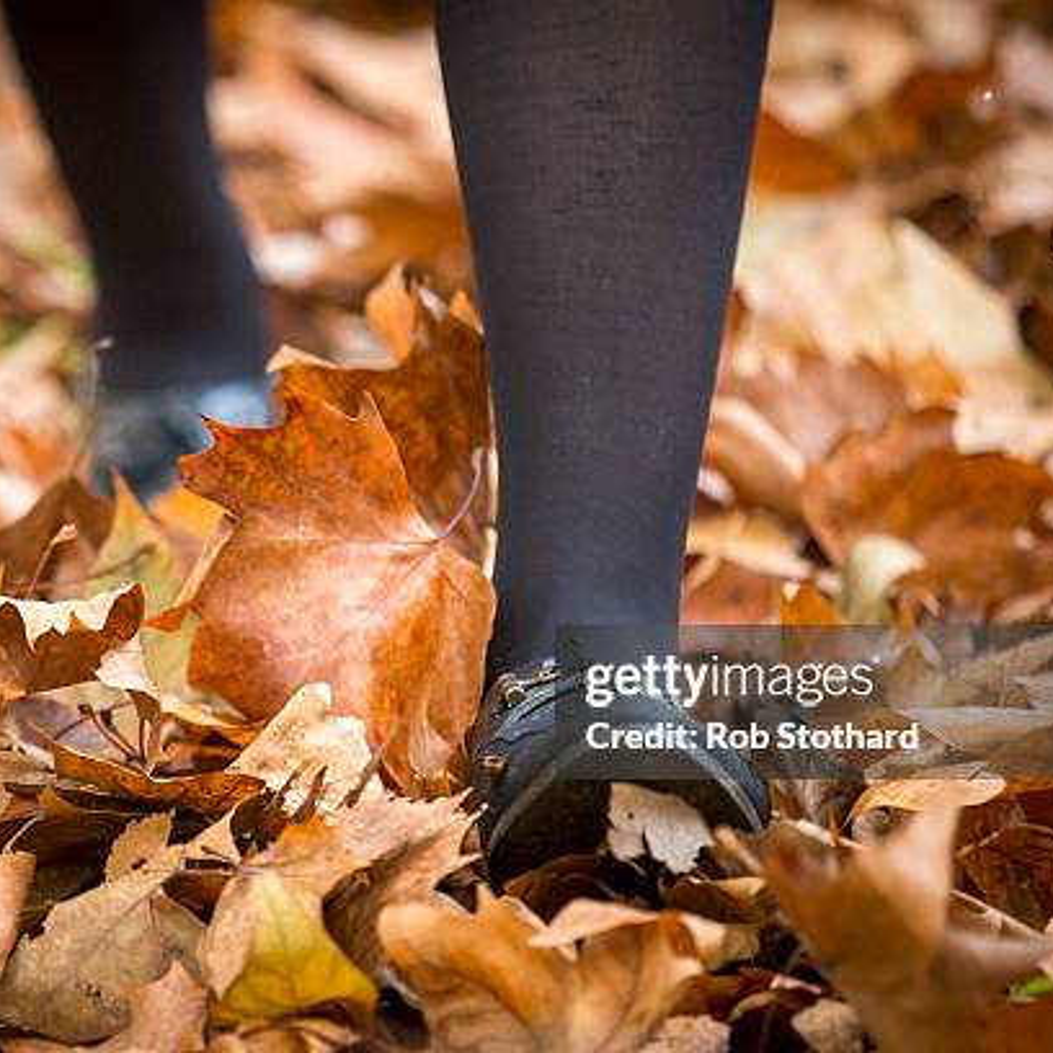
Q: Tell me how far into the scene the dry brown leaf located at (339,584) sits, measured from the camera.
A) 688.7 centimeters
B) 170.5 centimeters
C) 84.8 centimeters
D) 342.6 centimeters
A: C
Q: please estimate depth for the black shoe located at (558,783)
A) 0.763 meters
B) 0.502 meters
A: A
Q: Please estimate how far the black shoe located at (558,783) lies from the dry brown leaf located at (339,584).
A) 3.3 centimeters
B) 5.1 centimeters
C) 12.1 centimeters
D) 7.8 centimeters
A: C
